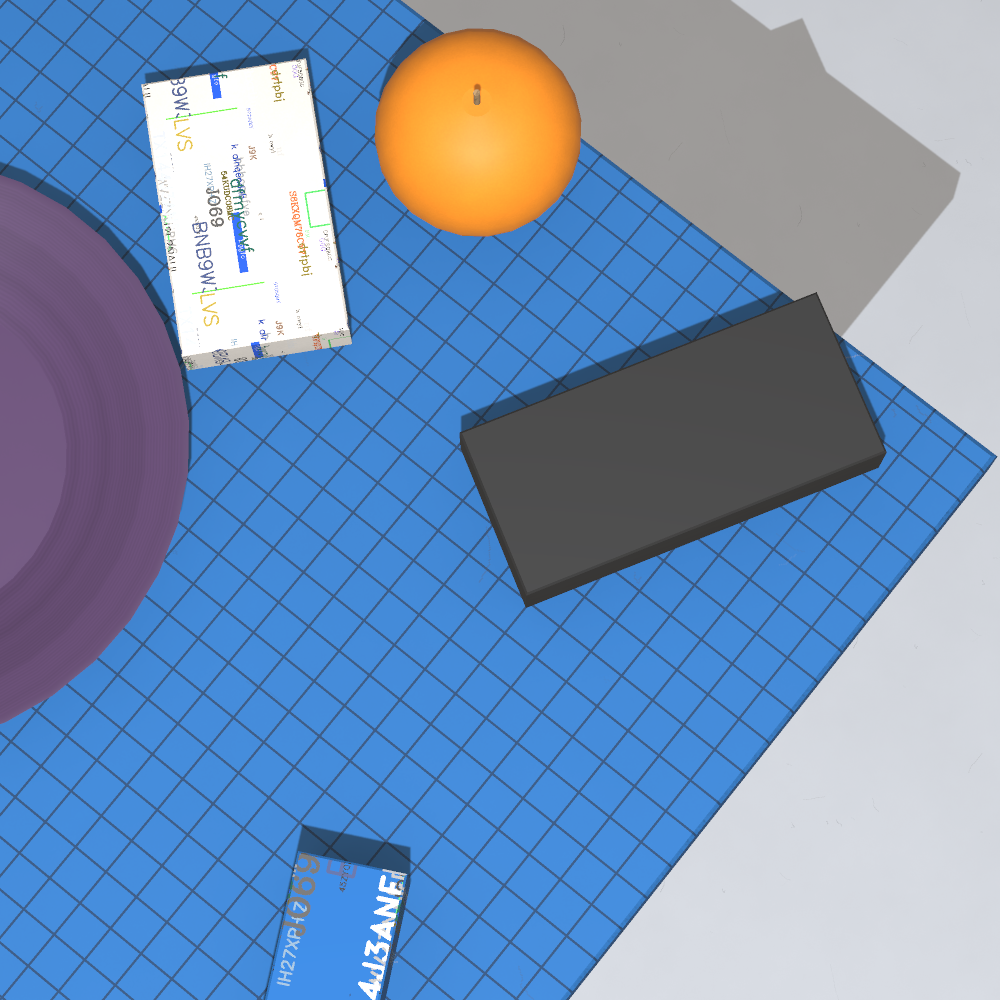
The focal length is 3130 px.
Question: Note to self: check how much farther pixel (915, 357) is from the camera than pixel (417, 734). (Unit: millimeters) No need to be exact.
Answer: 899

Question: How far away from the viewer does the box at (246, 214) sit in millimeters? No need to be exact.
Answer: 1175

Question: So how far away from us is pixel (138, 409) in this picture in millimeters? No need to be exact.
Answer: 1167

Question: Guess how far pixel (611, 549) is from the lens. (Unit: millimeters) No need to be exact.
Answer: 1143

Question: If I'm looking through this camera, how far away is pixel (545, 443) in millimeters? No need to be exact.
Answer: 1151

